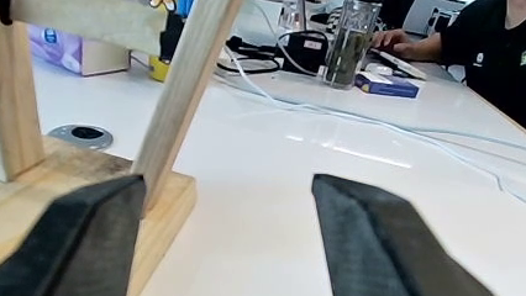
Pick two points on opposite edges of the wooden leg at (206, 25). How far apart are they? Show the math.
Real size ≈ 1.9 cm
Endpoints: (189, 19), (226, 34)
Apparent size = √((226 - 189)² + (34 - 19)²) = 40 px
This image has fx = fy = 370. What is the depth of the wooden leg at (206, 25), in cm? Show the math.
Depth = focal length × real size / apparent size = 370 × 1.9 / 40 = 17.6 cm
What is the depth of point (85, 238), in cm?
6.6
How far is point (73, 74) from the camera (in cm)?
51.4
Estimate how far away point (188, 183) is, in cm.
27.0
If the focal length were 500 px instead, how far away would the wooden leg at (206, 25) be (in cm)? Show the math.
Depth = focal length × real size / apparent size = 500 × 1.9 / 40 = 23.8 cm
